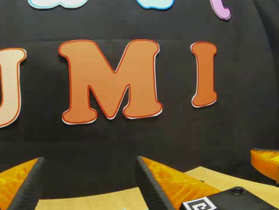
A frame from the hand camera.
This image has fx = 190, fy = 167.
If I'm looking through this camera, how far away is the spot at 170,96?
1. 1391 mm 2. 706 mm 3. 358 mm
2. 706 mm
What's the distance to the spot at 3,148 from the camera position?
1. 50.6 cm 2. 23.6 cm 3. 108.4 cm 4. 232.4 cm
1. 50.6 cm
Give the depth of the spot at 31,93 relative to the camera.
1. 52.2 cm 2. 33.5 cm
1. 52.2 cm
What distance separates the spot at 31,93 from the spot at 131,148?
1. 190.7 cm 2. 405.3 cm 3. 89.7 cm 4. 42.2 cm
4. 42.2 cm
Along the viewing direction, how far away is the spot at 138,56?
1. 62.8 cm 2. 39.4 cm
1. 62.8 cm
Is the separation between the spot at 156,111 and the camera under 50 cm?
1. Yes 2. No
2. No
